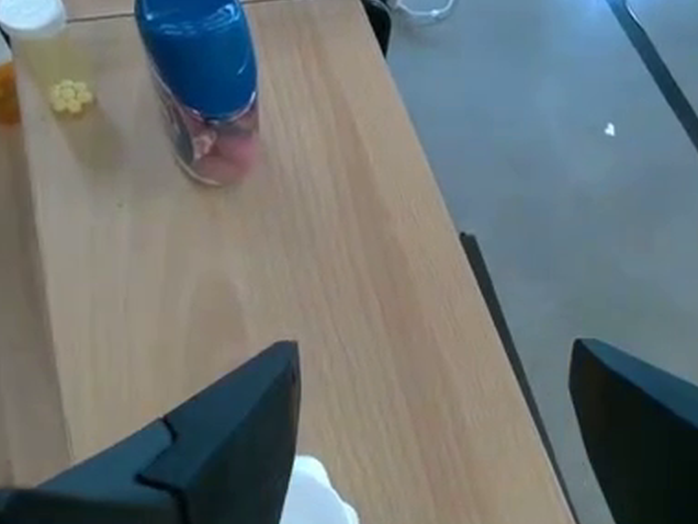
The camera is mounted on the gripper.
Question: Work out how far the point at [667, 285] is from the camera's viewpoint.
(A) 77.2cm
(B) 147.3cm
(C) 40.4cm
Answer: B

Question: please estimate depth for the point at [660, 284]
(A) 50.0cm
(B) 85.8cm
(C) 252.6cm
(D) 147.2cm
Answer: D

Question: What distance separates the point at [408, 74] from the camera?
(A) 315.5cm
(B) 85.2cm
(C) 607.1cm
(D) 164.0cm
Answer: D

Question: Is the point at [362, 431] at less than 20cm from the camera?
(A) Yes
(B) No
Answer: B

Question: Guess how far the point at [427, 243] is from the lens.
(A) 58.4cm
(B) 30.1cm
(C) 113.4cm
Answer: B

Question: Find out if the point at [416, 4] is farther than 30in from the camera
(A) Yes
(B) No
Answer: A

